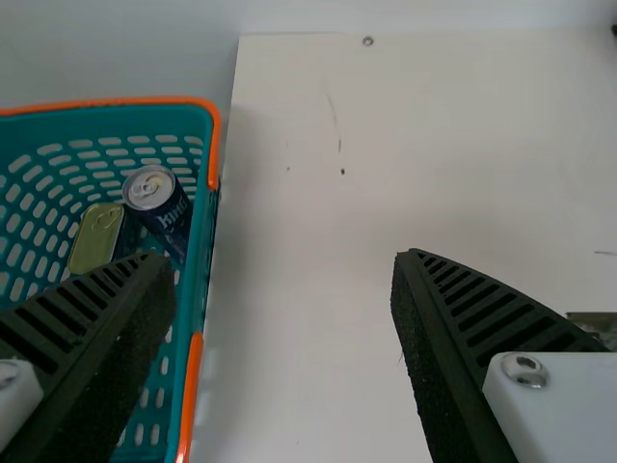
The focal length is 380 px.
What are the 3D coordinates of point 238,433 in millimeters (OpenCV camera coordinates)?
(-55, 163, 292)

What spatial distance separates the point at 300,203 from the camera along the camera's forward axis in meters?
0.384

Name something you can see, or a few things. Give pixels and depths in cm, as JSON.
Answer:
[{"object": "yellowish lid", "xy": [96, 235], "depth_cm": 48.2}, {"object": "teal basket", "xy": [201, 261], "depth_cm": 30.0}, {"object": "dark can", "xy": [158, 204], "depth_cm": 37.2}]

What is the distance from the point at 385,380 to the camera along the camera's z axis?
0.306 metres

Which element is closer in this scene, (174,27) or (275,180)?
(275,180)

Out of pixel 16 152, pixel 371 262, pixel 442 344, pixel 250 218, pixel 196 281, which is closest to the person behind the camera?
pixel 442 344

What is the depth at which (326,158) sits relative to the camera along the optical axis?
408 millimetres

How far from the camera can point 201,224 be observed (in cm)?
29.7

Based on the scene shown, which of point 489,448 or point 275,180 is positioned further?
point 275,180

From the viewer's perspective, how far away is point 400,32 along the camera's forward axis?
1.620 feet

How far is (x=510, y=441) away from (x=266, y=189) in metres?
0.349

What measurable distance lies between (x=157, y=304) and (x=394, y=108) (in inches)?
15.47

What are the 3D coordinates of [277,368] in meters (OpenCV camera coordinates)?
(-0.026, 0.119, 0.313)

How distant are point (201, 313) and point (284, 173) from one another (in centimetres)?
16.9

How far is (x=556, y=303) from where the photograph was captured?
1.080ft

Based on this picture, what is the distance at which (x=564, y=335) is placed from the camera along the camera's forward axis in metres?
0.077

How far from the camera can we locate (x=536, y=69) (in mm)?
455

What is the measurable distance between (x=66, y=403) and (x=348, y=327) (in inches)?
10.96
